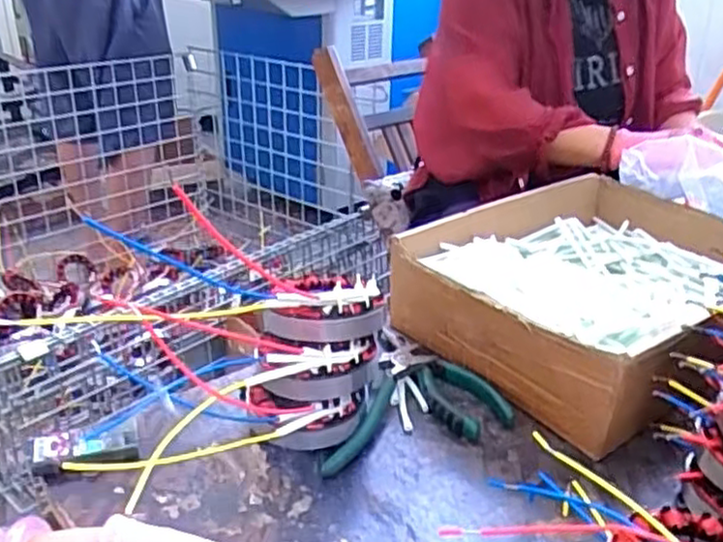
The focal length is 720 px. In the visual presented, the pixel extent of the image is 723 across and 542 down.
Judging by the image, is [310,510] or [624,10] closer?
[310,510]

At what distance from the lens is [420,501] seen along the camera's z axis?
476mm

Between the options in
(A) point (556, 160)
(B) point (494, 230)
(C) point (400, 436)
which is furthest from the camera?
(A) point (556, 160)

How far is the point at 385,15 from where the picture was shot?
6.596 ft

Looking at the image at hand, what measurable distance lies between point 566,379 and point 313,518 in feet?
0.66

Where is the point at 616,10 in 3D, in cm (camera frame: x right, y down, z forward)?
(35.1, -36.0, 98.2)

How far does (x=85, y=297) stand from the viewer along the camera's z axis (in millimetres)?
1466

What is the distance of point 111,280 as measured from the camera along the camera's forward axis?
62.15 inches

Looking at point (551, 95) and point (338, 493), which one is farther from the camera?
point (551, 95)

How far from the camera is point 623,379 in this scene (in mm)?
481

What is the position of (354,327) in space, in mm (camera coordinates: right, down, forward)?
(-4, 38, 491)

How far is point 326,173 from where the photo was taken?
1.53 m

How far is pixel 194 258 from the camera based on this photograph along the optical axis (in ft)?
5.87

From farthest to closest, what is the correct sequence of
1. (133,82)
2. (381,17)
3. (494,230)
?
1. (381,17)
2. (133,82)
3. (494,230)

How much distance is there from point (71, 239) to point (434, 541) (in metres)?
1.47

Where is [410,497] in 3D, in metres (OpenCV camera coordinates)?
(0.033, 0.151, 0.479)

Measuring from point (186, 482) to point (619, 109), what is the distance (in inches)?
34.01

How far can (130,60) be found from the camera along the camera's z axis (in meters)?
1.61

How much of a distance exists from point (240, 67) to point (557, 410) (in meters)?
1.30

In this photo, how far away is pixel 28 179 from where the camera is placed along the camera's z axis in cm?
175.3

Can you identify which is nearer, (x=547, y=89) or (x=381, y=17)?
(x=547, y=89)

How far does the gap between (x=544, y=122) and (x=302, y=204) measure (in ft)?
2.73

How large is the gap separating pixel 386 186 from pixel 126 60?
0.77 meters
